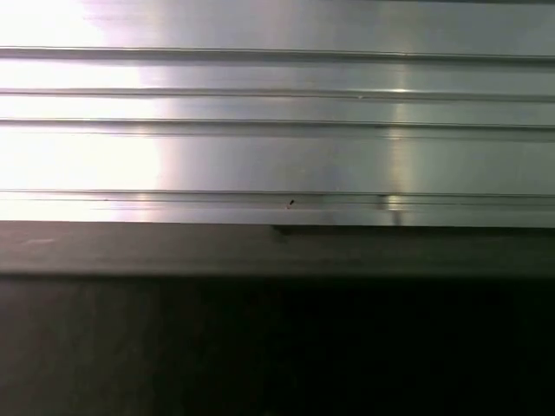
Where along the depth axis is the spot at <81, 122>, counting from the camera? -> 0.190m.
Say the depth of the spot at <292, 28>. -> 0.186m.
What depth does the camera see the spot at <192, 42> at? -> 0.186m.
